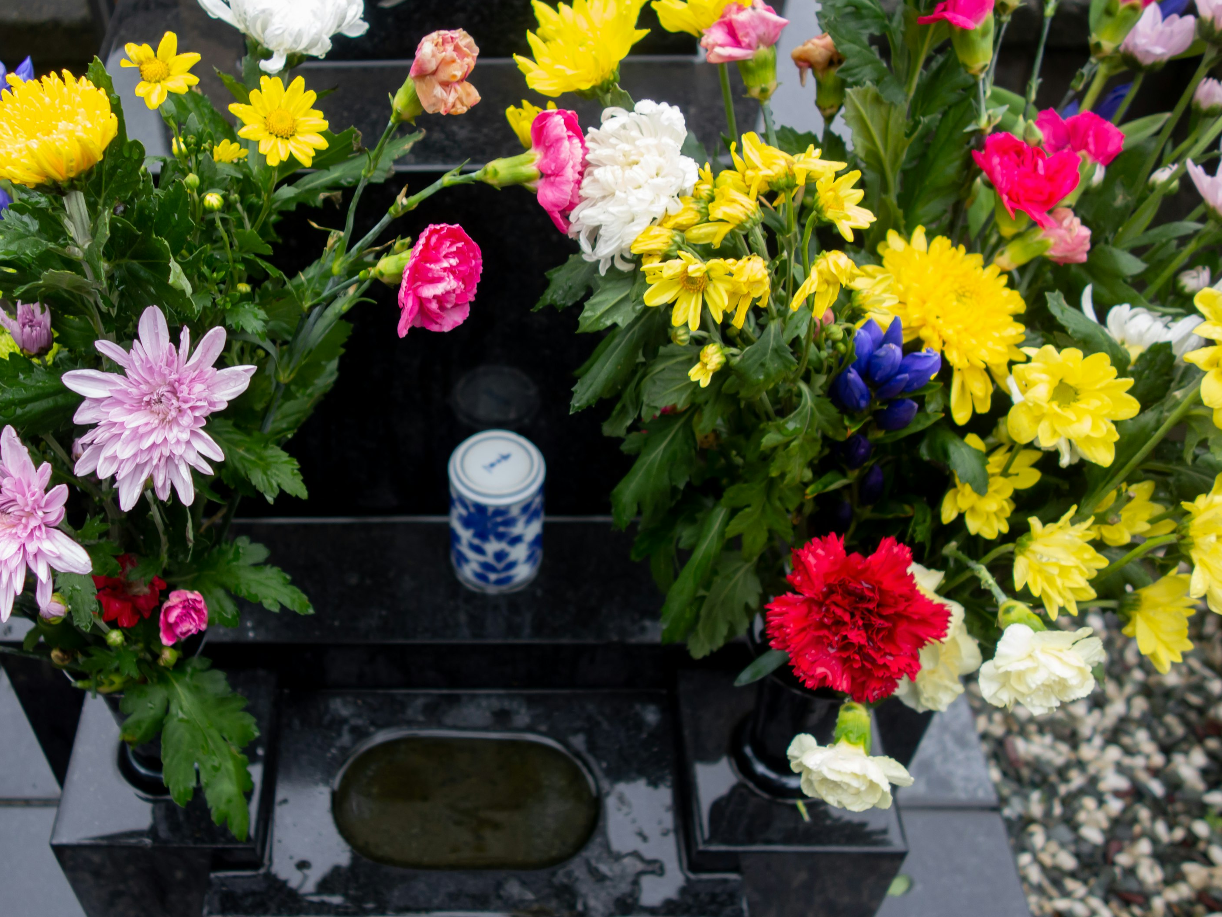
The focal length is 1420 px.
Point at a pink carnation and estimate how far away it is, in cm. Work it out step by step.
Position in the image: (558, 163)
Edges: (557, 111), (561, 233)
Size in pixels = √((561 − 557)² + (233 − 111)²) = 122 px
Actual size ≈ 4.8 cm
Depth = focal length × actual size ÷ size in pixels = 1420 × 4.8 ÷ 122 = 55.9 cm
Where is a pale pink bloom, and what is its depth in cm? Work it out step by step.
Position in the image: (154, 411)
Edges: (119, 505), (219, 325)
Size in pixels = √((219 − 119)² + (505 − 325)²) = 206 px
Actual size ≈ 7.8 cm
Depth = focal length × actual size ÷ size in pixels = 1420 × 7.8 ÷ 206 = 53.8 cm
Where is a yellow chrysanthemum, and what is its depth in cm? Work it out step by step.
Position in the image: (951, 312)
Edges: (888, 231), (1002, 381)
Size in pixels = √((1002 − 888)² + (381 − 231)²) = 188 px
Actual size ≈ 7.5 cm
Depth = focal length × actual size ÷ size in pixels = 1420 × 7.5 ÷ 188 = 56.6 cm
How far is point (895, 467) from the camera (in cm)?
67.6
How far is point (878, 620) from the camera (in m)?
0.57
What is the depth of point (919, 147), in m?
0.66
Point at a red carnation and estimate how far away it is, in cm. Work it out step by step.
Position in the image: (853, 619)
Edges: (776, 597), (942, 637)
Size in pixels = √((942 − 776)² + (637 − 597)²) = 171 px
Actual size ≈ 6.9 cm
Depth = focal length × actual size ÷ size in pixels = 1420 × 6.9 ÷ 171 = 57.3 cm
